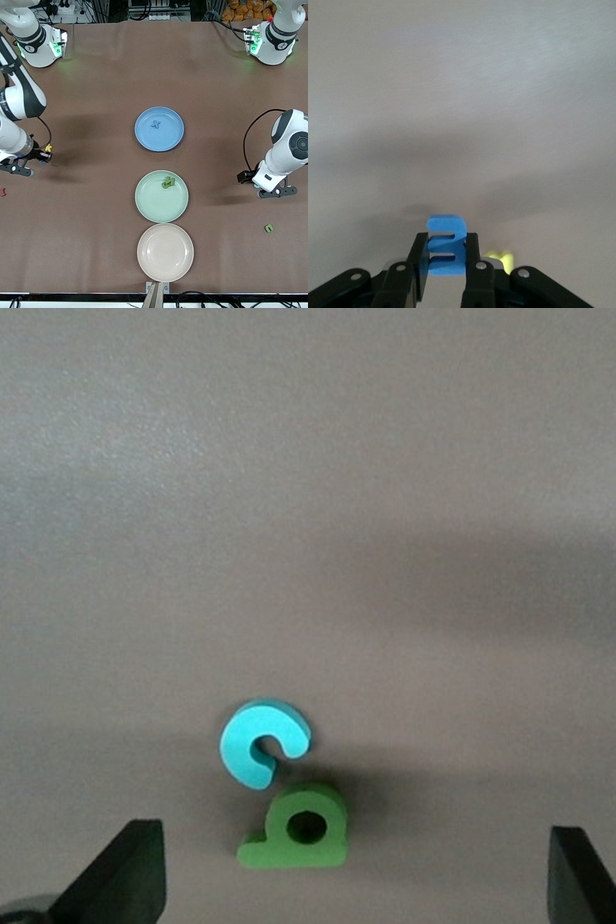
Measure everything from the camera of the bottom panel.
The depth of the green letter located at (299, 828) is eight inches.
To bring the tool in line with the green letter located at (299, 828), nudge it left.
